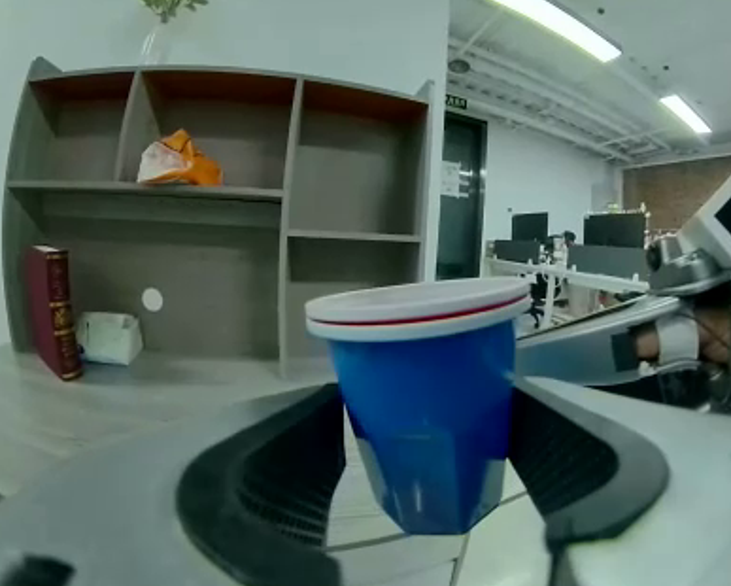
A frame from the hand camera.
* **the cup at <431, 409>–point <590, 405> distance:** 0.05m
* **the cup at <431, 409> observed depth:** 0.08m
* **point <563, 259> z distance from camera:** 2.37m
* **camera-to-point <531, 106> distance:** 2.81m
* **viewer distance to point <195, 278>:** 0.58m
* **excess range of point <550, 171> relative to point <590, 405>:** 3.23m
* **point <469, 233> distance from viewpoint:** 3.44m
